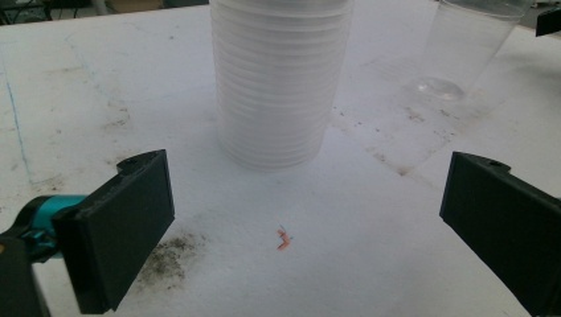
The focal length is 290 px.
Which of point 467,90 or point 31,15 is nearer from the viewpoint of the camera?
point 467,90

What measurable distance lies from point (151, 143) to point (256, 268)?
0.354ft

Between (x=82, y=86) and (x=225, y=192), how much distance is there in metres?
0.16

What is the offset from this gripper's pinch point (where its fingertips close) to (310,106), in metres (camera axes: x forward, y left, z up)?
(0.040, -0.006, 0.035)

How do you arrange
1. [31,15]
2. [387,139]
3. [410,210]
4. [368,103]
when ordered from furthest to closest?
[31,15] → [368,103] → [387,139] → [410,210]

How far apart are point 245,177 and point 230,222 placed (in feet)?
0.10

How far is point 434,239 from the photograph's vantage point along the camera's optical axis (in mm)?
148

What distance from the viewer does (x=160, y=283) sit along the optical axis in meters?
0.12

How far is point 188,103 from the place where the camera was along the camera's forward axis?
219 millimetres

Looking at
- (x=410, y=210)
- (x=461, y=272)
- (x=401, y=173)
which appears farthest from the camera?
(x=401, y=173)

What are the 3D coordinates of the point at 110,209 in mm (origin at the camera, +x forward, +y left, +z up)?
(65, 39, -12)

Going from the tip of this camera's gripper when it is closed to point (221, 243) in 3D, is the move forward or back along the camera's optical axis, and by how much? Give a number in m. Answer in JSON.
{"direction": "forward", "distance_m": 0.022}

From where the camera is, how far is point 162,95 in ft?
0.73

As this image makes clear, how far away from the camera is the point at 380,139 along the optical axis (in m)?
0.21

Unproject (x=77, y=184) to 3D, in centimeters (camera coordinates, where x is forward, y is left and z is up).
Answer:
(15.4, 11.0, -1.4)

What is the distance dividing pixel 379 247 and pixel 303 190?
0.05 m

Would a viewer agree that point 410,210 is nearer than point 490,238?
No

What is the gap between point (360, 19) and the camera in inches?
16.71

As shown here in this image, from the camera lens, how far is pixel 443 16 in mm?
231

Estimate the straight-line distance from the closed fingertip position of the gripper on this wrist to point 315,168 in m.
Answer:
0.07

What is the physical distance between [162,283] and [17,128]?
0.497 feet

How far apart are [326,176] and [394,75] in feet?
0.56

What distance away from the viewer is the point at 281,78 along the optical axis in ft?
0.45

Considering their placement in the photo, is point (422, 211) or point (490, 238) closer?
point (490, 238)

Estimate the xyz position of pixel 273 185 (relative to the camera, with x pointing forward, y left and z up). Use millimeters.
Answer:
(166, 4, -16)

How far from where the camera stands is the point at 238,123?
160 mm

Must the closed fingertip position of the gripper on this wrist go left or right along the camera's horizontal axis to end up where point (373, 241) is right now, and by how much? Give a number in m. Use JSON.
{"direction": "right", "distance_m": 0.037}
